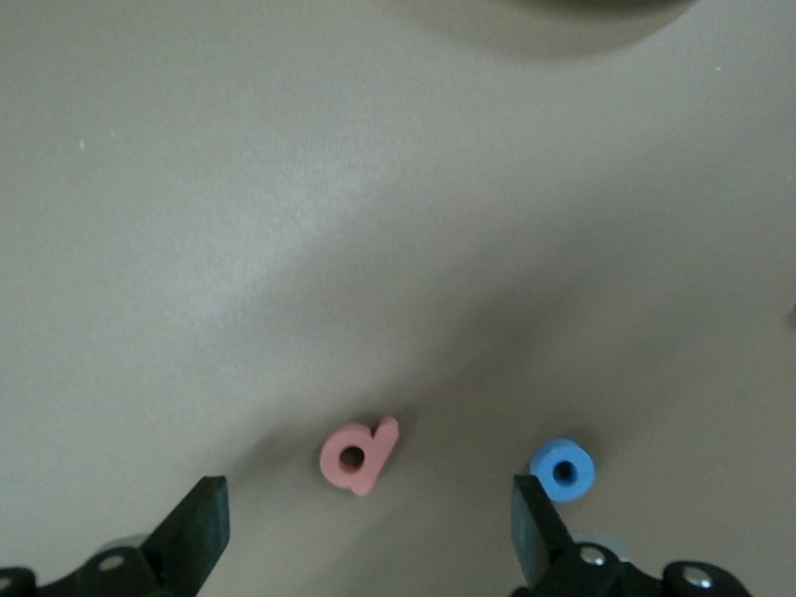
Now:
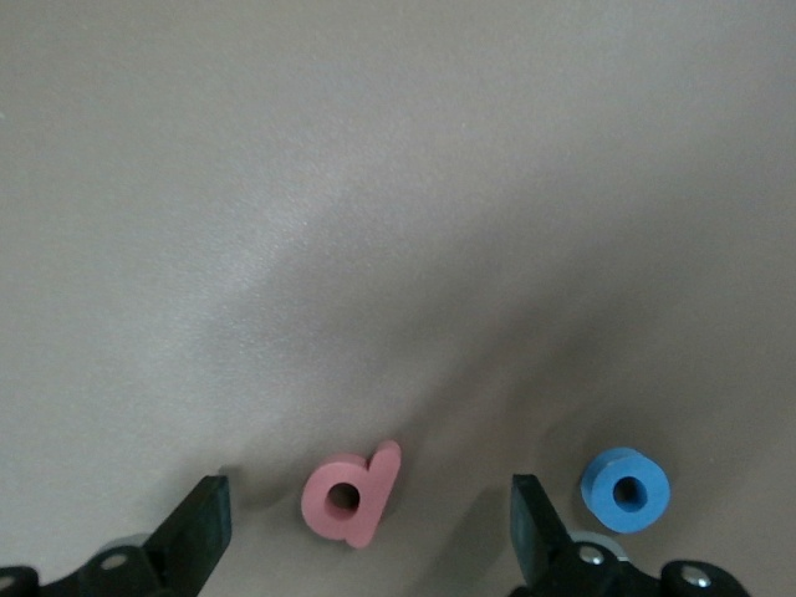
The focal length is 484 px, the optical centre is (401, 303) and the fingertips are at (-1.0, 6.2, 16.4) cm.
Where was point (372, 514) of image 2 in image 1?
[373, 471]
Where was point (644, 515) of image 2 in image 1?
[574, 489]
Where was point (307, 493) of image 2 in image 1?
[325, 451]
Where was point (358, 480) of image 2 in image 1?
[365, 445]
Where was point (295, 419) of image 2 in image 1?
[319, 394]
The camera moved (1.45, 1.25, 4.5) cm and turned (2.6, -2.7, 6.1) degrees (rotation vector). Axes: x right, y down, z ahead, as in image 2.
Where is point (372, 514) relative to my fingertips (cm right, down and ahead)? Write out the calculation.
In image 1: (373, 471)
Lens distortion: small
With the camera's turn undone = (373, 471) rotated by (-2.6, 2.7, -6.1) degrees = (415, 497)
Disparity in x = 415 - 372 = 43 px
Pixels from centre = 415 - 401 = 14 px
Depth = (focal length * move right - pixels from centre * move ahead) / disparity = (484 * 1.45 - 14 * 4.5) / 43 = (701.8 - 63) / 43 = 638.8 / 43 = 14.9 cm
Right of the camera = (x - centre x) * depth / focal length = (372 - 401) * 14.9 / 484 = -0.9 cm
Down from the camera = (y - centre y) * depth / focal length = (514 - 303) * 14.9 / 484 = 6.5 cm
From the fingertips = (right, down, depth) - fingertips = (-0.9, 6.5, 14.9) - (-1.0, 6.2, 16.4) = (0.1, 0.3, -1.5) cm
If I closed now, would that point be between the fingertips? yes
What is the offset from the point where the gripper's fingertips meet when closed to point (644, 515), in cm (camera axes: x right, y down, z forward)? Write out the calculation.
In image 1: (574, 489)
Lens distortion: small
With the camera's turn undone = (574, 489) rotated by (-2.6, 2.7, -6.1) degrees = (624, 497)
Disparity in x = 624 - 644 = -20 px
Pixels from centre = 624 - 401 = 223 px
Depth = (focal length * move right - pixels from centre * move ahead) / disparity = (484 * 1.45 - 223 * 4.5) / (-20) = (701.8 - 1003.5) / (-20) = -301.7 / (-20) = 15.1 cm
Right of the camera = (x - centre x) * depth / focal length = (644 - 401) * 15.1 / 484 = 7.6 cm
Down from the camera = (y - centre y) * depth / focal length = (515 - 303) * 15.1 / 484 = 6.6 cm
From the fingertips = (right, down, depth) - fingertips = (7.6, 6.6, 15.1) - (-1.0, 6.2, 16.4) = (8.6, 0.4, -1.3) cm
If I closed now, would that point be between the fingertips? no
